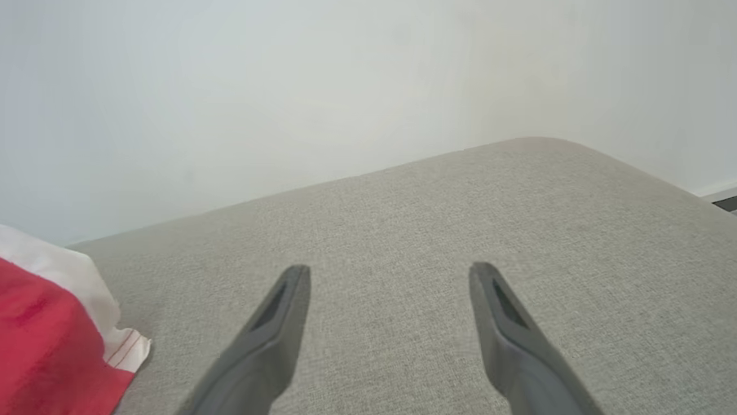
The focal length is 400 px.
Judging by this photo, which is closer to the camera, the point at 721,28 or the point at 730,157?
the point at 721,28

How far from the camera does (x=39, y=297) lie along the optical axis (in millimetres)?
196

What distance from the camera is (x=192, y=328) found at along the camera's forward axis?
260mm

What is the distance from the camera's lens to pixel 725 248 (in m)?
0.245

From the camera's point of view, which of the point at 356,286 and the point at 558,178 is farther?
the point at 558,178

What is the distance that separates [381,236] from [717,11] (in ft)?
2.315

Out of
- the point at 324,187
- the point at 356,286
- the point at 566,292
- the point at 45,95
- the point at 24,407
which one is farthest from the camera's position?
the point at 45,95

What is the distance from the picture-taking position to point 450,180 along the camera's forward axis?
15.66 inches

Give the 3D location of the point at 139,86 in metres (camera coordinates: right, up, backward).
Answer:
(-0.289, 0.152, -0.535)

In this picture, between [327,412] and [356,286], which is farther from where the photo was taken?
[356,286]

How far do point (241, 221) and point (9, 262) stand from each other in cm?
20.2

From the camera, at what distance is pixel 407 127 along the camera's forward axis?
0.604 m

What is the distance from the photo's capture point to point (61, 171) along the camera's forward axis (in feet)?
1.842

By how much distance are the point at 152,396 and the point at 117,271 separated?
0.544 ft

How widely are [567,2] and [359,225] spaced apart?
48.2cm

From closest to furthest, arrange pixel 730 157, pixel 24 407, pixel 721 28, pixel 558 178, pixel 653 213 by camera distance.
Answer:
pixel 24 407
pixel 653 213
pixel 558 178
pixel 721 28
pixel 730 157

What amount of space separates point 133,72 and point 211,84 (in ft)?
0.302

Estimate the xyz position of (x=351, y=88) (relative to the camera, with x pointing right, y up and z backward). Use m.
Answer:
(-0.022, 0.165, -0.572)

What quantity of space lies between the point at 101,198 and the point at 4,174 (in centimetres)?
11.7

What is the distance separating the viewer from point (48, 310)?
0.195 meters

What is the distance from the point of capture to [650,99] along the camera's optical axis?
0.644 m

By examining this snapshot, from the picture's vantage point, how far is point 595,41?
591 millimetres

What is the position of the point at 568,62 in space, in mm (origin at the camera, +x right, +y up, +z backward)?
(306, 223, -598)
